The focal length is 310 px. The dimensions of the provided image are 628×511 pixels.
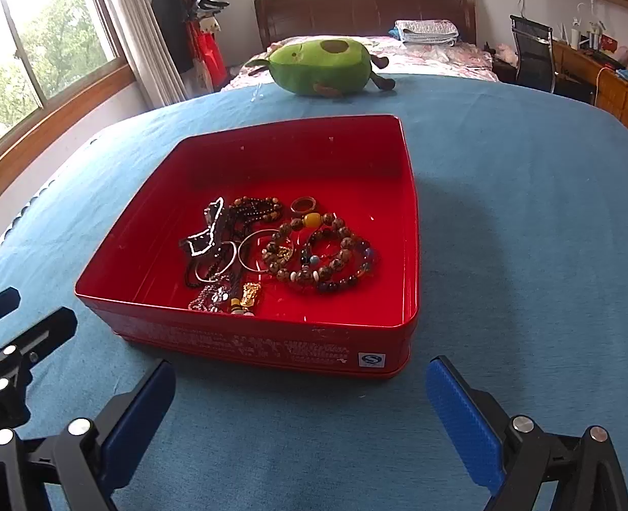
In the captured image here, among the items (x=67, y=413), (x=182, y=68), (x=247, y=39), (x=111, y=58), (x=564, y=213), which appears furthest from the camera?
(x=247, y=39)

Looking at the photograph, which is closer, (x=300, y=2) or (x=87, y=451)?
(x=87, y=451)

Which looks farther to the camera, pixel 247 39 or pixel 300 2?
pixel 247 39

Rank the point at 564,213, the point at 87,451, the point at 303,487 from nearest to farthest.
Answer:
the point at 87,451, the point at 303,487, the point at 564,213

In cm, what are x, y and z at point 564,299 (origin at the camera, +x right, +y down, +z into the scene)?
(20.7, 3.3, 19.4)

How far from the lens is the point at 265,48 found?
2.259 m

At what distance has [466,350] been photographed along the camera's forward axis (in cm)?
18.8

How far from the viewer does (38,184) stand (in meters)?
1.032

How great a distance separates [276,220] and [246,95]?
0.438 metres

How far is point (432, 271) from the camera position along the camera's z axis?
236 millimetres

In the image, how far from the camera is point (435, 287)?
225 mm

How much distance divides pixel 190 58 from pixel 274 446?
2.529 m

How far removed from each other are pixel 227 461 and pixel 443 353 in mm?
159

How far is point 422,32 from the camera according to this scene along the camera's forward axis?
5.432 feet

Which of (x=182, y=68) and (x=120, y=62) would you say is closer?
(x=120, y=62)

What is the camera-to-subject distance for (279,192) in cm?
33.3

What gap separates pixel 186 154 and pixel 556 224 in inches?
16.23

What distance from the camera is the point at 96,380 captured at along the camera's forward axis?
0.209 meters

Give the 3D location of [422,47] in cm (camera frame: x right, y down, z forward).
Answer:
(75.5, -142.7, 170.4)

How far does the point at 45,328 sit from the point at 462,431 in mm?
186

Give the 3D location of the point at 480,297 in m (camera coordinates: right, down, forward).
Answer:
(0.127, 0.030, 0.212)

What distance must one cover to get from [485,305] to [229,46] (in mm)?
2904

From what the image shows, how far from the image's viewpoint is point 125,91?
1.501m
